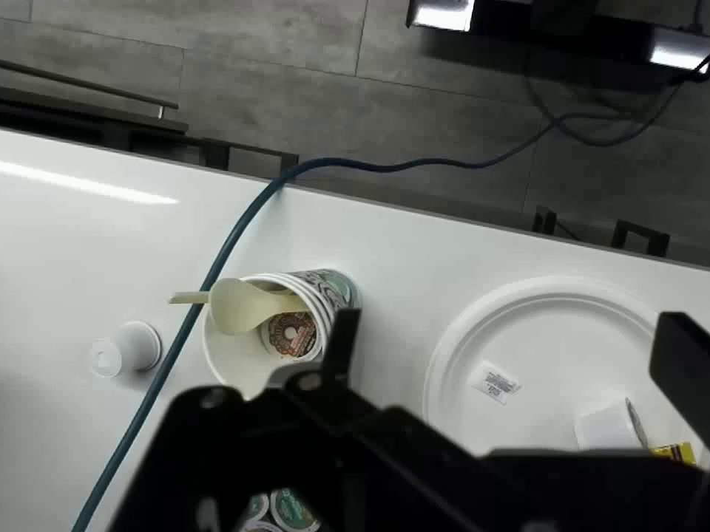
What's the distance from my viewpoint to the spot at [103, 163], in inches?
~21.5 inches

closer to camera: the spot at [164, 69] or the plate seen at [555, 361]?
the plate seen at [555, 361]

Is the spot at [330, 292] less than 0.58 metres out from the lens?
yes

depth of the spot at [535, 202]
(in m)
~1.322 metres

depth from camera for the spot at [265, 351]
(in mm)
~441 millimetres

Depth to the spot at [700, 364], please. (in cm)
~12.7 centimetres

